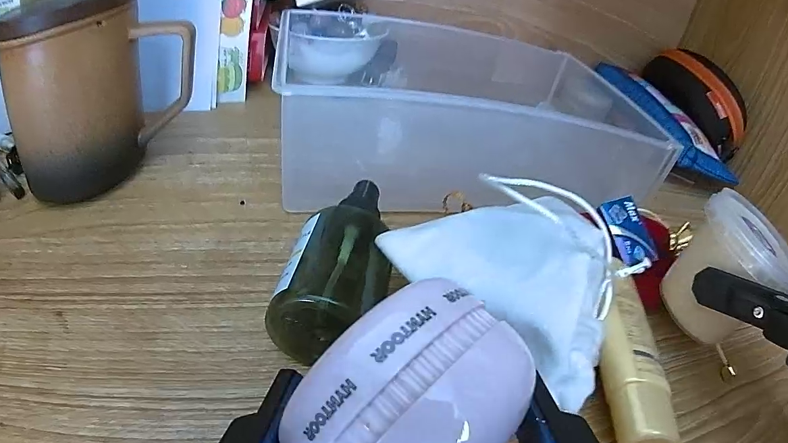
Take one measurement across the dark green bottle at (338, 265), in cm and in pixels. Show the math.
Physical span ≈ 6.2 cm
Edge pixels: (267, 332), (384, 223)
Span in the image = sqrt((384 - 267)^2 + (332 - 223)^2) = 160 px
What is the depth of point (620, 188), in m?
0.255
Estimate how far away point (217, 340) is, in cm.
15.3
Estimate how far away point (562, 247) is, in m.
0.151
